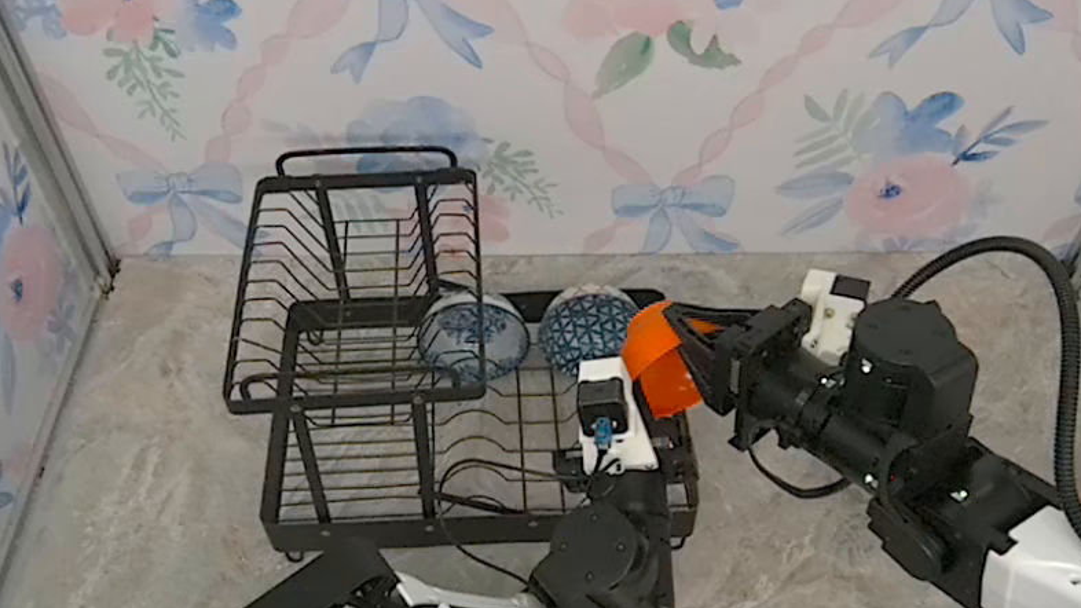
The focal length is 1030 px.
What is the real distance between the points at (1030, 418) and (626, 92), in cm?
54.9
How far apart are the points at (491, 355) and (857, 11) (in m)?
0.506
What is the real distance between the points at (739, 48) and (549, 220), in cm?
29.8
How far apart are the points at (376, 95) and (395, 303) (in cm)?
28.2
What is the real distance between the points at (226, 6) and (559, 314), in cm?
45.2
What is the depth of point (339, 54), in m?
1.049
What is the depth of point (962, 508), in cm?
58.1
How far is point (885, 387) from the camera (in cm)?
58.3
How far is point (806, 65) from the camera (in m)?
1.056
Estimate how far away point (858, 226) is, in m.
1.229
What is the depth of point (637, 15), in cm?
101.7
